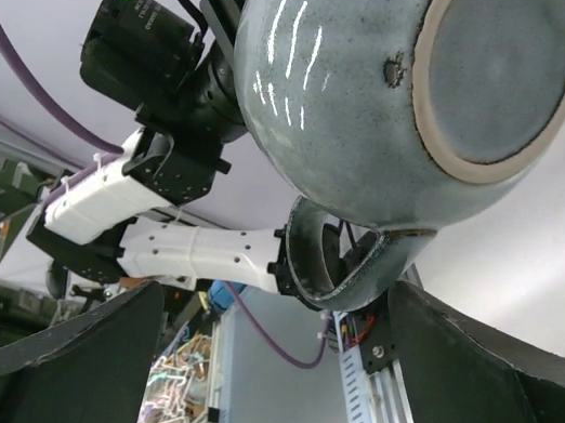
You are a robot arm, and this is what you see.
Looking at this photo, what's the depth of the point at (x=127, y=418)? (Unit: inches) Around 4.4in
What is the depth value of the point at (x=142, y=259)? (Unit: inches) Around 19.7in
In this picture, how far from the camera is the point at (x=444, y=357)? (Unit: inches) Around 3.8in
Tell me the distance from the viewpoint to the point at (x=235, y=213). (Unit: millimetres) Around 856mm
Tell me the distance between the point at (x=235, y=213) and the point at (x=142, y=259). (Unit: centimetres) Around 36.7cm
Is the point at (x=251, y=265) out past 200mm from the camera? Yep
